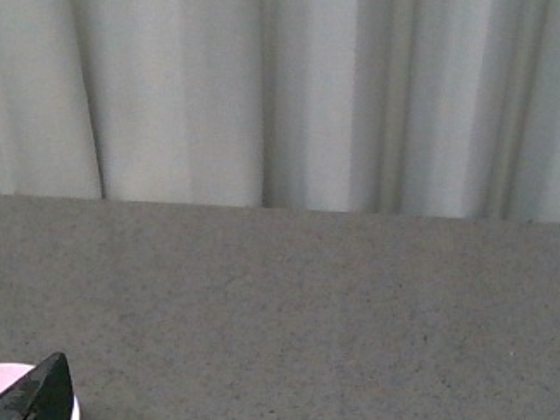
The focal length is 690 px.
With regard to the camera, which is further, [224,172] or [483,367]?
[224,172]

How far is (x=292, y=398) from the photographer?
1.626ft

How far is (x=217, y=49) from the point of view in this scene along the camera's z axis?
25.67 inches

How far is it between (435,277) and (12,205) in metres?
0.451

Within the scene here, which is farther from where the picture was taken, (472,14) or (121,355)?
(472,14)

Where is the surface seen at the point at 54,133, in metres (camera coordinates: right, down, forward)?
(-0.232, -0.079, 0.707)

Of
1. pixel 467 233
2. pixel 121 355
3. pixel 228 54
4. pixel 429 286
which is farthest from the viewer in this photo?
pixel 467 233

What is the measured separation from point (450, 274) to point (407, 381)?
0.154 metres

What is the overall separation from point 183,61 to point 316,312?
0.272m

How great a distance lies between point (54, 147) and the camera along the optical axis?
0.717 metres

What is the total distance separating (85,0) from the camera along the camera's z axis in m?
0.654

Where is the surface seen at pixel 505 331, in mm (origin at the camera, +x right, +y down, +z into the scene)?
(186, 100, 563)

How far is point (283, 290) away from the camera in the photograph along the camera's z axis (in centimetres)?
61.3

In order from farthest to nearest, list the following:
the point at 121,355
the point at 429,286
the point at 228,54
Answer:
1. the point at 228,54
2. the point at 429,286
3. the point at 121,355

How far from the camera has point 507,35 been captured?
643mm

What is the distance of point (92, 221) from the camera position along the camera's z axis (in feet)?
2.344

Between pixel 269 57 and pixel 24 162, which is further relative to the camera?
pixel 24 162

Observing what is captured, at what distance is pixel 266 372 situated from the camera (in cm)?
51.9

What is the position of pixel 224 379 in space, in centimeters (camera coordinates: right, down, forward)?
(-4.1, 12.7, 51.4)

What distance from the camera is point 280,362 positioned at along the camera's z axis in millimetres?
529

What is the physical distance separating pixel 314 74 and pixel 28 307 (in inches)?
13.46

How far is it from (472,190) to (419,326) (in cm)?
21.5

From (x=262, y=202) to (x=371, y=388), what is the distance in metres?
0.308
